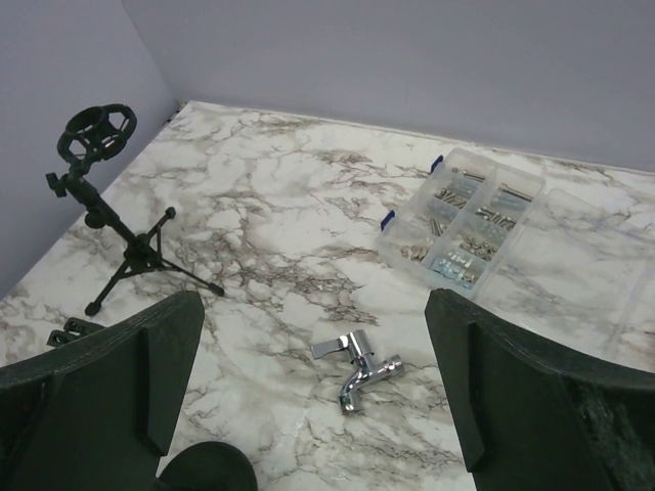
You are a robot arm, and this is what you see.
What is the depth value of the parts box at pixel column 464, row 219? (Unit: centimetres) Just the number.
51.9
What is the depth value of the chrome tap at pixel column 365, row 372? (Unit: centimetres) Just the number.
42.8
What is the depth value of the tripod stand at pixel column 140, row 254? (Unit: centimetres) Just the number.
52.9
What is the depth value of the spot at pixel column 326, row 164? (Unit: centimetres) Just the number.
64.9
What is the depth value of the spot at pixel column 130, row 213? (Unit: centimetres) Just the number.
66.8
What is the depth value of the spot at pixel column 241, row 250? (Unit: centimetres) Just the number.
58.0
